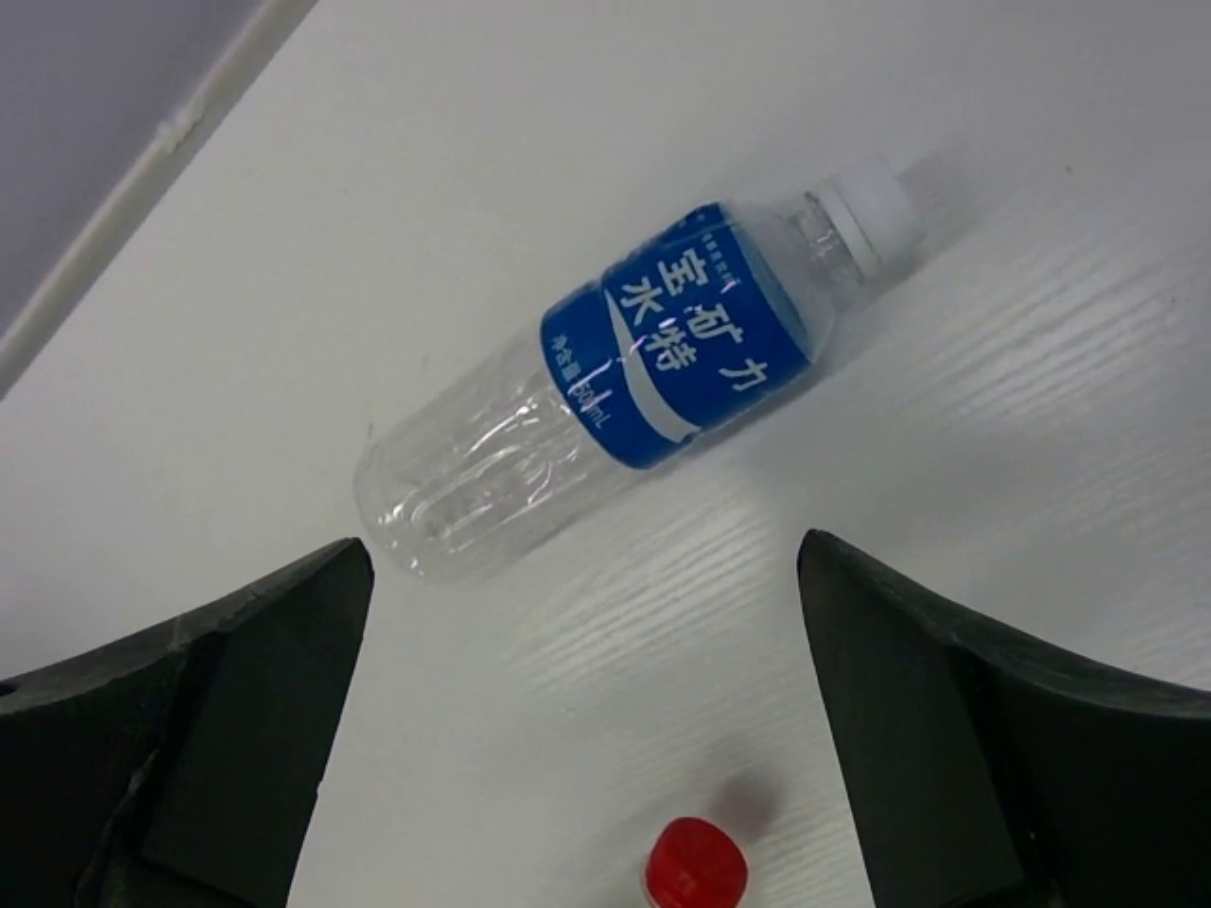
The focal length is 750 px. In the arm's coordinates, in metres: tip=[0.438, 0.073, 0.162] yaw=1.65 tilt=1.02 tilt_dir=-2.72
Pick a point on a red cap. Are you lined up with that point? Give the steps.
Red cap: at (695, 869)
Where the gripper would land, going straight down: (772, 530)
Offset right in the image ≈ -0.019 m
Offset up in the image ≈ -0.108 m
Image right, in the arm's axes = (cos(yaw), sin(yaw)) = (cos(1.65), sin(1.65)) = (-0.079, 0.997)
Image up, in the arm's axes = (-sin(yaw), cos(yaw)) = (-0.997, -0.079)
Move = offset right × image right + offset up × image up = -0.019 × (-0.079, 0.997) + (-0.108) × (-0.997, -0.079) = (0.109, -0.010) m
New position = tip + move = (0.438, 0.073) + (0.109, -0.010) = (0.547, 0.063) m
Distance to move = √(0.109² + (-0.010)²) = 0.109 m
Lined up (within 0.02 m)? 0.109 ≥ 0.02, so no
